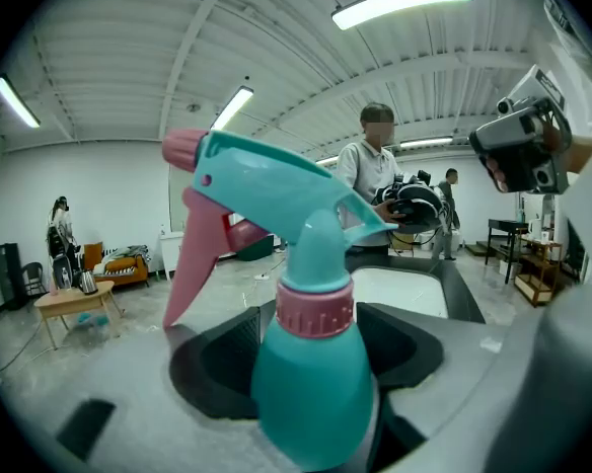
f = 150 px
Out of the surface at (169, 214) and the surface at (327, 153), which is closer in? The surface at (169, 214).
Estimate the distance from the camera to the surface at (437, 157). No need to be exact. 3.0 metres.
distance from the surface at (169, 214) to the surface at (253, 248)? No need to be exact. 2.0 metres.
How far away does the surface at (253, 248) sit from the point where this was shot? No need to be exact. 3.5 metres.
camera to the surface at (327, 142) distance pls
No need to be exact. 3.7 metres.
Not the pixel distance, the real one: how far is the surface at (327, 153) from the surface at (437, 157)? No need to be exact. 3.2 metres.
